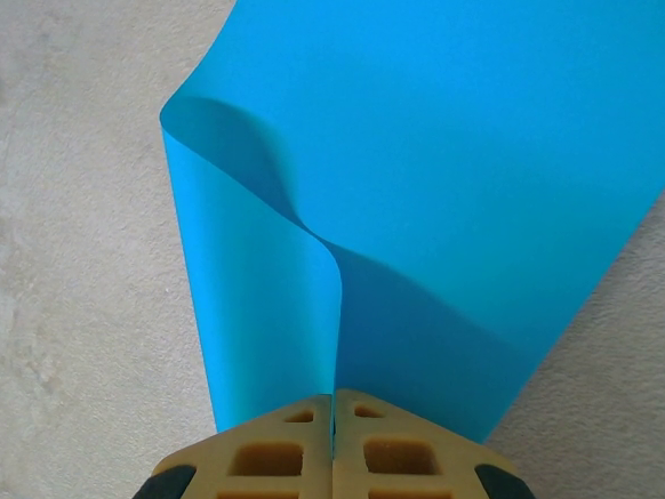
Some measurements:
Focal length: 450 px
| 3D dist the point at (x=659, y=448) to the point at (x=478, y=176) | 2in |
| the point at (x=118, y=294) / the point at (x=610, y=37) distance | 5in |
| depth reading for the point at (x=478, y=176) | 3in |
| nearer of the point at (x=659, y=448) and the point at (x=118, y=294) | the point at (x=659, y=448) |
